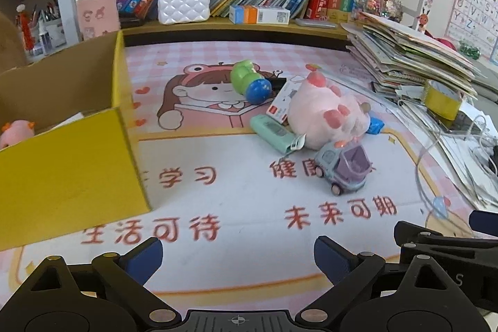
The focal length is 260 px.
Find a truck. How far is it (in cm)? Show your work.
Position in the image: (344, 167)
Endpoints: (333, 142), (357, 190)
Span in pixels = √((357 − 333)² + (190 − 142)²) = 54 px
Real span ≈ 5.7 cm
Distance from the camera = focal length × real span ÷ span in pixels = 260 × 5.7 ÷ 54 = 27.4 cm
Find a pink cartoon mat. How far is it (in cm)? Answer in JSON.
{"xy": [239, 160], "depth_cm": 29.8}
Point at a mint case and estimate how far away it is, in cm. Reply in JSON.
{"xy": [273, 134], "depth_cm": 30.4}
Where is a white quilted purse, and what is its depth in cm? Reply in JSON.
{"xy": [183, 6], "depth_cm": 51.3}
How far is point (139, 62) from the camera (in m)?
0.477
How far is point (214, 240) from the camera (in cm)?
22.9
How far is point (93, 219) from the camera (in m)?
0.218
